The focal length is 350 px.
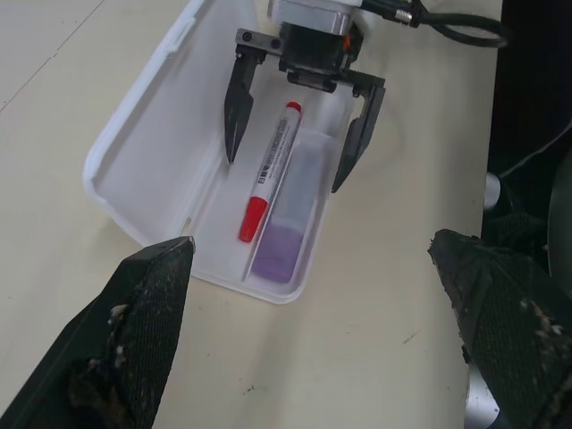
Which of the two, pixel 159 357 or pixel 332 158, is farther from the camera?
pixel 332 158

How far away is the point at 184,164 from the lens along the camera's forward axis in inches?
9.06

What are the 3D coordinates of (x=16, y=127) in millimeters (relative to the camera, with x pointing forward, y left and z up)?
(267, 207, 68)

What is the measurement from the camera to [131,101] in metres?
0.167

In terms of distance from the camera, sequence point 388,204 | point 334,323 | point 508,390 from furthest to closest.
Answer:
1. point 388,204
2. point 334,323
3. point 508,390

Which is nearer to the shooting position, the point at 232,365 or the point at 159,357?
the point at 159,357

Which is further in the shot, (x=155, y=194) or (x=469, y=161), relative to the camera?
(x=469, y=161)

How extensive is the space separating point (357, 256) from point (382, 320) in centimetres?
4.7

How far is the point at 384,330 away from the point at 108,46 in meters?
0.330

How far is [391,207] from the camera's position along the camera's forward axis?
0.278 metres

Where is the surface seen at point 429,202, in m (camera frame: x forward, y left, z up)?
(0.285, -0.116, 0.011)

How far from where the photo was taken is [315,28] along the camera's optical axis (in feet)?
0.596

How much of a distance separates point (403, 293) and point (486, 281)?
186 mm

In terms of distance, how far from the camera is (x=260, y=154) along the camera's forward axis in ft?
0.921

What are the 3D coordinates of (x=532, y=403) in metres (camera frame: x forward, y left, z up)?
(0.064, -0.045, -0.034)

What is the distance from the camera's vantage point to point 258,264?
24.1 cm

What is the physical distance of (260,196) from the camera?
254 millimetres

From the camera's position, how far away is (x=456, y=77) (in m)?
0.341

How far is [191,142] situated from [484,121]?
0.266 meters

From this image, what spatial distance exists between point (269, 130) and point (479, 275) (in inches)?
9.26

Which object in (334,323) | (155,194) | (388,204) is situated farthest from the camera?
(388,204)

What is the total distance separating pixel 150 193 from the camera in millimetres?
199
